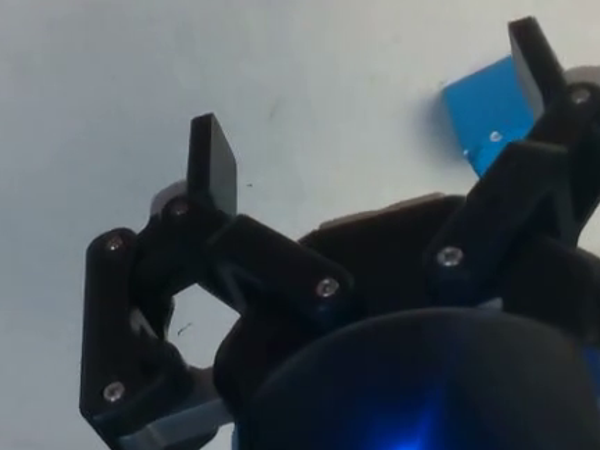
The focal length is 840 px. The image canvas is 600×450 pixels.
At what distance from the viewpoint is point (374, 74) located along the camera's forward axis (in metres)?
0.41

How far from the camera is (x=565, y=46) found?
0.40 metres

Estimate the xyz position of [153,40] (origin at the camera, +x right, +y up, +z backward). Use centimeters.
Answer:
(-6.8, 8.5, -38.6)

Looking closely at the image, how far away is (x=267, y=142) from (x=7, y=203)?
146 millimetres

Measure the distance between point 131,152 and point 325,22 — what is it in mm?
121

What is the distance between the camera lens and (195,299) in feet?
1.66

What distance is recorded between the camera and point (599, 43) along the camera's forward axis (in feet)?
1.32

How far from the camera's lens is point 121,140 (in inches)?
16.68

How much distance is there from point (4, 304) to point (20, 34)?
19.0 centimetres

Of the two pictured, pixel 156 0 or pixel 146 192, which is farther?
pixel 146 192

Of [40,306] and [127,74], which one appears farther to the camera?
[40,306]

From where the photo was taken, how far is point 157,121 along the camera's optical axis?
0.42 metres

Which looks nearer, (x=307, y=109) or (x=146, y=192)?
(x=307, y=109)

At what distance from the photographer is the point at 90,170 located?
1.430 feet

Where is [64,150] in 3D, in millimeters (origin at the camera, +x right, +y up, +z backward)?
(-121, 38, -426)

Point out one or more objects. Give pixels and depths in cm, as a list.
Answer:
- blue block [489,111]: 38.4 cm

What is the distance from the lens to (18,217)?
456mm

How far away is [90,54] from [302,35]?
0.325 ft
